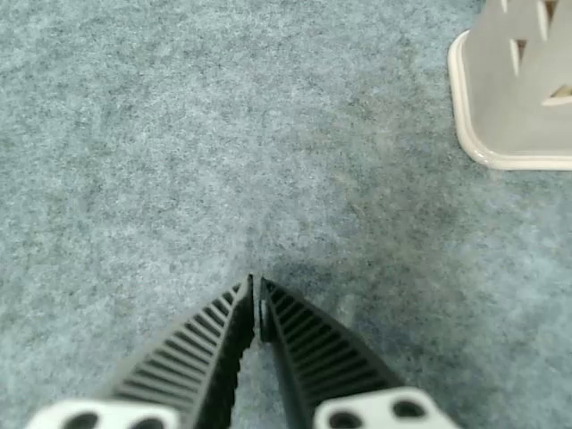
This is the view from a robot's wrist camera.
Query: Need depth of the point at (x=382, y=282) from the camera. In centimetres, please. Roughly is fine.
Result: 16 cm
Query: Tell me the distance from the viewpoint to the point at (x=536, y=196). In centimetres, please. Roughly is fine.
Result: 17 cm
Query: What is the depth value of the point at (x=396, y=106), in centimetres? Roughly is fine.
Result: 18 cm
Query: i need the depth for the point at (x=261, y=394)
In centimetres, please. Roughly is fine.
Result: 15 cm
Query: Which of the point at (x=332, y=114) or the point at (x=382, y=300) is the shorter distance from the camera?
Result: the point at (x=382, y=300)
